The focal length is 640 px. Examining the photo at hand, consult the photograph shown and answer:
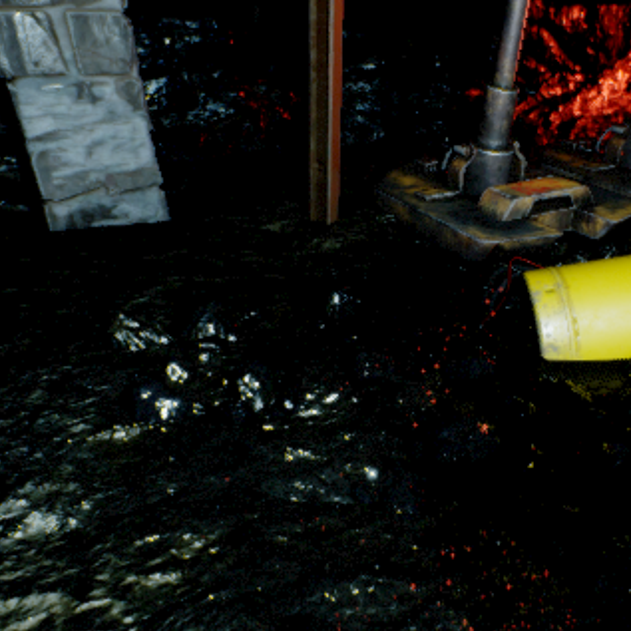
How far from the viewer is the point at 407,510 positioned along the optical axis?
7.95ft

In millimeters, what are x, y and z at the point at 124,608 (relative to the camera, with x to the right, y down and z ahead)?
(-559, 897, 2037)

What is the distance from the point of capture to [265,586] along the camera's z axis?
2.07 meters

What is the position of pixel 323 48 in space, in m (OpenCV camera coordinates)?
(0.10, -1.78, 4.47)

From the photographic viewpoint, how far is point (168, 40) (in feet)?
18.9

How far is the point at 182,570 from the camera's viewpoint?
217 cm

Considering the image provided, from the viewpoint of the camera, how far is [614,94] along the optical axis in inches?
323

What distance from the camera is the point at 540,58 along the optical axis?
23.1 ft

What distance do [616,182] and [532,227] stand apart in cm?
158

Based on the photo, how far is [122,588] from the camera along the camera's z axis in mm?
2111

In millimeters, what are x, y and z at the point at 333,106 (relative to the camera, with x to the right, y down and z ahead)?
(168, -1443, 4599)

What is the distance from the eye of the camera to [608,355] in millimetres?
3410

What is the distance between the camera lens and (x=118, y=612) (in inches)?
79.7
